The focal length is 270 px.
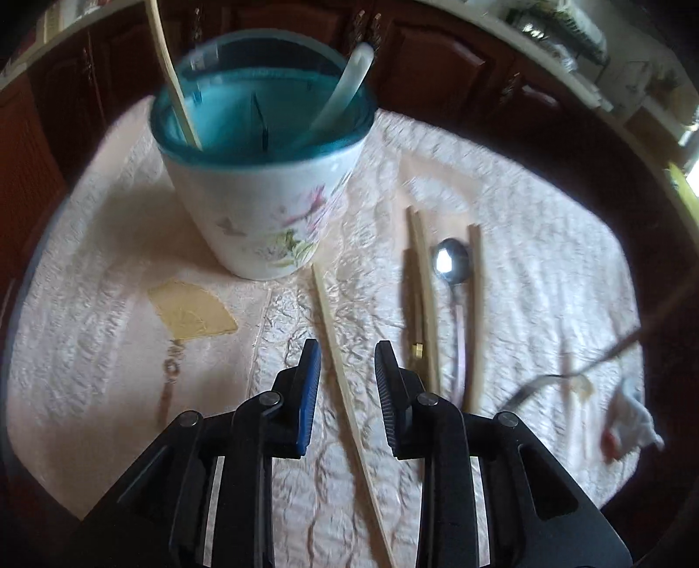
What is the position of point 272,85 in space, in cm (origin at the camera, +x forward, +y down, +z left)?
(14.1, -13.6, 5.0)

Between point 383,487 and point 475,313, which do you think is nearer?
point 383,487

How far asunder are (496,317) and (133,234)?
32.6 centimetres

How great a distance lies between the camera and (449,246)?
223 millimetres

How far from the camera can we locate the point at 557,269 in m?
0.269

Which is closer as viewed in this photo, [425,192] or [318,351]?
[318,351]

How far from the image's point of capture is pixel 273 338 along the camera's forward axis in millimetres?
166

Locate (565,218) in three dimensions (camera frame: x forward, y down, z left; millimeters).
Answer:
(280, -96, -315)

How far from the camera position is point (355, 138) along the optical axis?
107 mm

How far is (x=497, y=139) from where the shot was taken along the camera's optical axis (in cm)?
66.3

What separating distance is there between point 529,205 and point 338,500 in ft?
1.188

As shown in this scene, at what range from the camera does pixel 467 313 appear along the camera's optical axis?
0.209 metres

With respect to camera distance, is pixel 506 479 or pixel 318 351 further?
pixel 318 351

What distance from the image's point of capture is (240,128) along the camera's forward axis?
146 mm

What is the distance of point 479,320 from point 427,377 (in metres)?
0.075

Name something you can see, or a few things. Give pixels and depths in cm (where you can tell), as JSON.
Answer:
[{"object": "metal spoon", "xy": [452, 262], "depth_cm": 22.0}, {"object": "white plastic spoon", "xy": [345, 92], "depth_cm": 12.6}, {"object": "blurred fork", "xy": [542, 385], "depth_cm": 18.8}, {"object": "cup", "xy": [262, 192], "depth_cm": 10.4}, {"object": "quilted tablecloth", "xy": [109, 245]}, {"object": "single pale chopstick", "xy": [337, 350], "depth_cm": 17.2}]

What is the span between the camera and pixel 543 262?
26.8 cm
